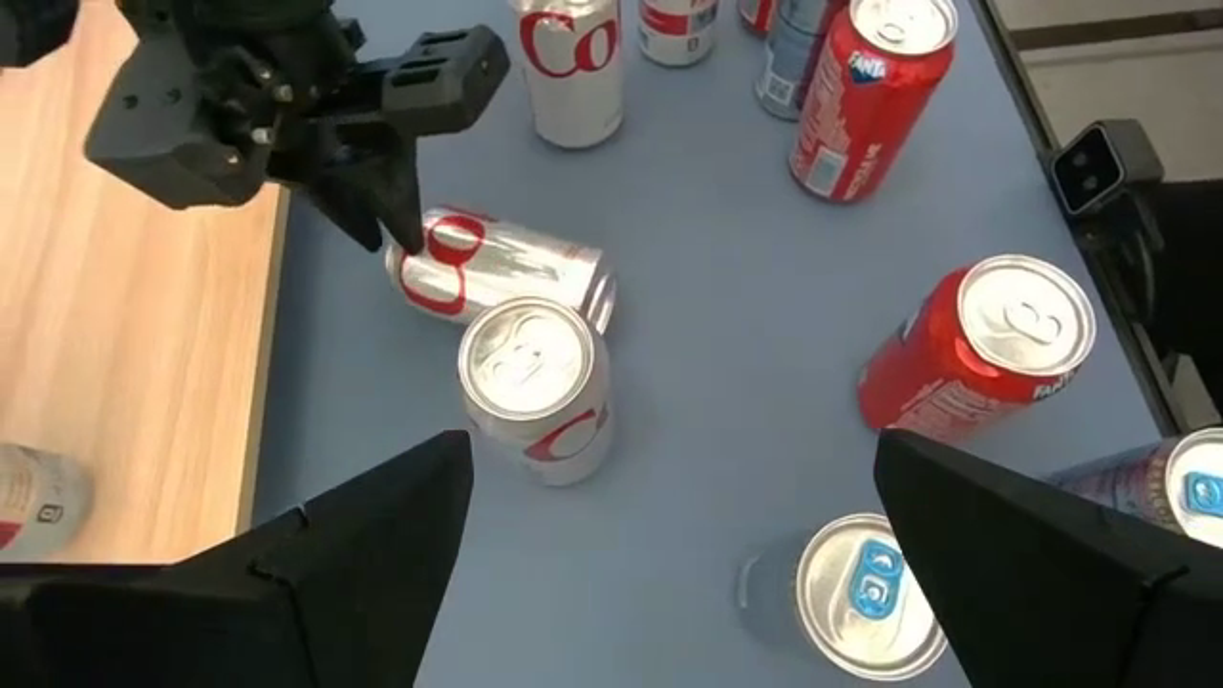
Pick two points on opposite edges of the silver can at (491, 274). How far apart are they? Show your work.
Real size ≈ 12.8 cm
Opposite edges: (391, 246), (612, 308)
Size in the image = sqrt((612 - 391)^2 + (308 - 246)^2) = 230 px
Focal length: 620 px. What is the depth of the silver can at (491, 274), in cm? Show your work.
Distance = focal length * real size / size in the image = 620 * 12.8 / 230 = 34.5 cm
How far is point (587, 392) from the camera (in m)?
0.247
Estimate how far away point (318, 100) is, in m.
0.243
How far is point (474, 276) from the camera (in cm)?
33.9
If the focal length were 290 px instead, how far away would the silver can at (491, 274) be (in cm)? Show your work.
Distance = focal length * real size / size in the image = 290 * 12.8 / 230 = 16.1 cm
